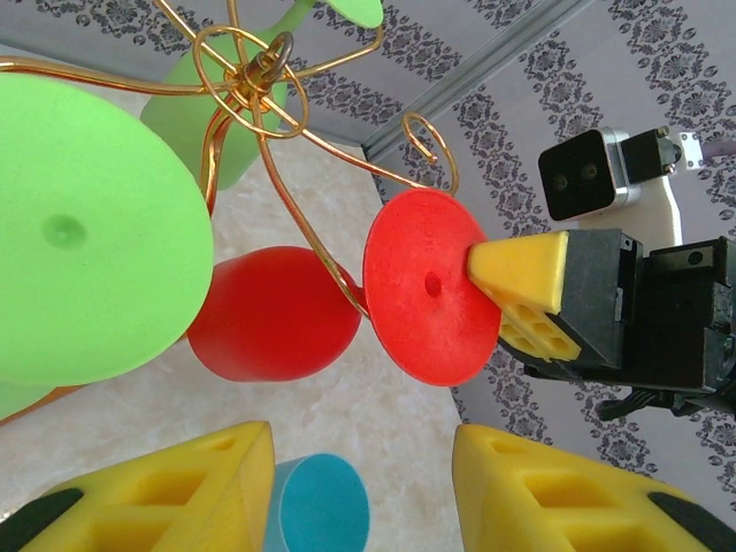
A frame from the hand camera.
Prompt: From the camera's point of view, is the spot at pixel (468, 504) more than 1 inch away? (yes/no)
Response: Yes.

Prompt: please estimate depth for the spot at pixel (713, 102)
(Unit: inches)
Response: 22.8 inches.

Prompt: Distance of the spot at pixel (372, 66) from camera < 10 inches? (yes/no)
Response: No.

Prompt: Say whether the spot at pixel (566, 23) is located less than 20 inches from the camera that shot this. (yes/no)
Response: No.

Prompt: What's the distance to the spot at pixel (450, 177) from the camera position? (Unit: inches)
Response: 32.8 inches.

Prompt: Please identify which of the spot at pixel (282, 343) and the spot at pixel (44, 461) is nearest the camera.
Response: The spot at pixel (282, 343).

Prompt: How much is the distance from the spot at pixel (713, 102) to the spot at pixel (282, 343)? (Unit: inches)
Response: 26.0 inches.

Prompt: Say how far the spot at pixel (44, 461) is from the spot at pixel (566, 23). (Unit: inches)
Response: 33.3 inches.

